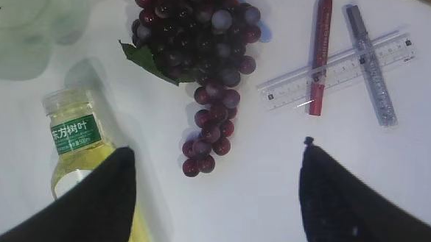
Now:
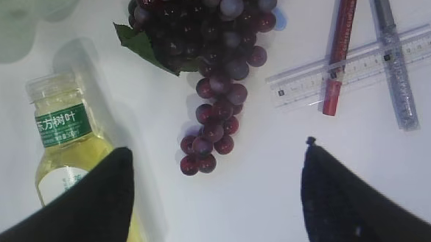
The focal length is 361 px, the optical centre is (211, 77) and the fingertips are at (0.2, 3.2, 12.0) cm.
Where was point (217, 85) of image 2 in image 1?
[213, 91]
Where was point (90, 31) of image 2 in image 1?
[98, 52]
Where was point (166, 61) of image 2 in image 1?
[166, 71]
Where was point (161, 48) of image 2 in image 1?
[162, 60]
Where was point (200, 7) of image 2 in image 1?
[194, 23]
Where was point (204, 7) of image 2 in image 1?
[198, 23]
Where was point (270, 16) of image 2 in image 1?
[256, 28]
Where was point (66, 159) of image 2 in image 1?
[79, 164]
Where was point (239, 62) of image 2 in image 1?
[231, 69]
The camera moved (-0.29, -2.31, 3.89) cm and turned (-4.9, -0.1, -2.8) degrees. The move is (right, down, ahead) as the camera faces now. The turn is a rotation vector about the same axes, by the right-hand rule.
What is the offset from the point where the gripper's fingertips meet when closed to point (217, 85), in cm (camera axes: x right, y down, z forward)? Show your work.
In image 1: (213, 91)
Lens distortion: small
Corrected for the turn = (213, 91) rotated by (4.9, 0.1, 2.8) degrees = (214, 60)
Disparity in y = 60 − 85 = -25 px
Pixels from centre = 60 − 77 = -17 px
Depth = (focal length × move down − pixels from centre × move ahead) ÷ disparity = (361 × (-2.31) − (-17) × 3.89) ÷ (-25) = (-833.91 − (-66.13)) ÷ (-25) = -767.78 ÷ (-25) = 30.7 cm
Right of the camera = (x − centre x) × depth ÷ focal length = (217 − 211) × 30.7 ÷ 361 = 0.5 cm
Down from the camera = (y − centre y) × depth ÷ focal length = (85 − 77) × 30.7 ÷ 361 = 0.7 cm
From the fingertips = (right, down, depth) − fingertips = (0.5, 0.7, 30.7) − (0.2, 3.2, 12.0) = (0.3, -2.5, 18.7) cm
Between the fingers? no
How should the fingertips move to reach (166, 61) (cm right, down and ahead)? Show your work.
In image 1: (166, 71)
Lens distortion: small
Corrected for the turn = (166, 71) rotated by (4.9, 0.1, 2.8) degrees = (168, 38)
Disparity in y = 38 − 61 = -23 px
Pixels from centre = 38 − 77 = -39 px
Depth = (focal length × move down − pixels from centre × move ahead) ÷ disparity = (361 × (-2.31) − (-39) × 3.89) ÷ (-23) = (-833.91 − (-151.71)) ÷ (-23) = -682.2 ÷ (-23) = 29.7 cm
Right of the camera = (x − centre x) × depth ÷ focal length = (166 − 211) × 29.7 ÷ 361 = -3.7 cm
Down from the camera = (y − centre y) × depth ÷ focal length = (61 − 77) × 29.7 ÷ 361 = -1.3 cm
From the fingertips = (right, down, depth) − fingertips = (-3.7, -1.3, 29.7) − (0.2, 3.2, 12.0) = (-3.9, -4.5, 17.7) cm
Between the fingers? no
